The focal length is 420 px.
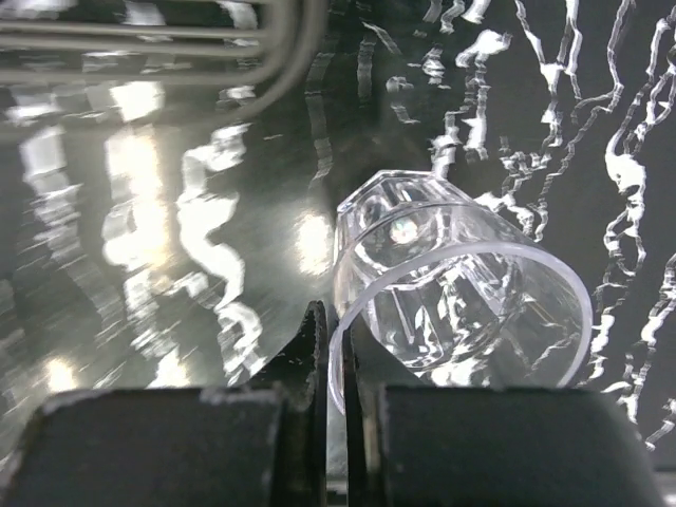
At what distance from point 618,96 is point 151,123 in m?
0.228

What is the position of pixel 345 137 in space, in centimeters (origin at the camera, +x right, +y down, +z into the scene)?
(0.2, -5.9, 20.3)

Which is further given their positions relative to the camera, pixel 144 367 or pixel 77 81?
pixel 144 367

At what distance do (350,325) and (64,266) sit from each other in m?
0.187

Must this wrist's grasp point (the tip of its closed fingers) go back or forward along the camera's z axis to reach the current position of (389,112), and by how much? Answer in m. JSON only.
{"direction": "forward", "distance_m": 0.050}

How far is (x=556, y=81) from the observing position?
19.8cm

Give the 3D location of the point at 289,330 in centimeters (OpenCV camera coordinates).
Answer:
(-3.2, 4.3, 25.0)

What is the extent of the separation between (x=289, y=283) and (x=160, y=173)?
89 millimetres

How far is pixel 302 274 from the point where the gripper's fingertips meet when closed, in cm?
8.8

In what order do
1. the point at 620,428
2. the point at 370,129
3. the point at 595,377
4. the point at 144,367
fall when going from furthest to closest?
the point at 595,377 → the point at 144,367 → the point at 370,129 → the point at 620,428

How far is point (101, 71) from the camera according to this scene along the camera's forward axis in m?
0.183

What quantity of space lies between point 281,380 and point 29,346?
24.0cm

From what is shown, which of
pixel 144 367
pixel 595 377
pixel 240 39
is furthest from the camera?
pixel 595 377

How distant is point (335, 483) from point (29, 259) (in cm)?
23.8

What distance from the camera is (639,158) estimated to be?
218mm

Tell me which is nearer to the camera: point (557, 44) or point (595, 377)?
point (557, 44)

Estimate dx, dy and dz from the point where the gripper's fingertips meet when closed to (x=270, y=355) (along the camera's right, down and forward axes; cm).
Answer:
(-4.3, 4.1, 10.8)

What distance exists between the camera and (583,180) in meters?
0.221

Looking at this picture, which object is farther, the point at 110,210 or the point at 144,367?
the point at 144,367

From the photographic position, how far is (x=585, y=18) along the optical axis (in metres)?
0.187

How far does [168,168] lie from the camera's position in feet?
0.668

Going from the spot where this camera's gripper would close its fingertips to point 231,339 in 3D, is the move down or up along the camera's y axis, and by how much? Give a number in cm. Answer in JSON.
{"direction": "down", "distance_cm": 3.0}

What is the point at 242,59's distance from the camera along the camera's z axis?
0.185 m

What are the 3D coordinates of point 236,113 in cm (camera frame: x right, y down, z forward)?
(-5.0, -6.8, 19.5)

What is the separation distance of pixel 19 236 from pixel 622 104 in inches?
12.42

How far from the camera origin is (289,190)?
21.3 centimetres

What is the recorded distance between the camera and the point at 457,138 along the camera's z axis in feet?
0.678
